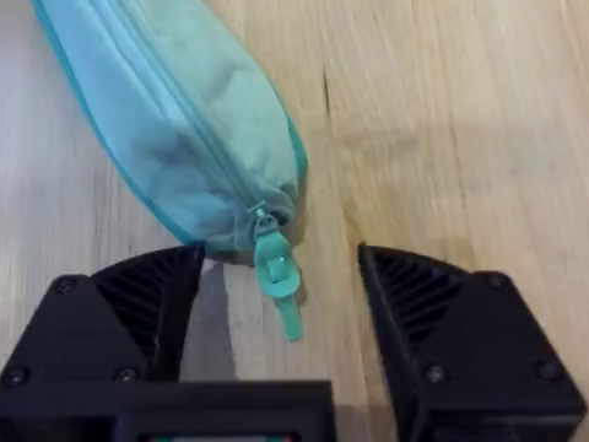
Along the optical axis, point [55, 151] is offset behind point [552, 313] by 3.8 cm.
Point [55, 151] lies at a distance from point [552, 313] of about 27.9 cm.
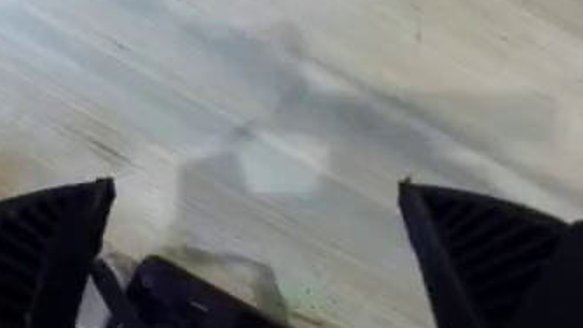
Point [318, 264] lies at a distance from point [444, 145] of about 10.8 cm.
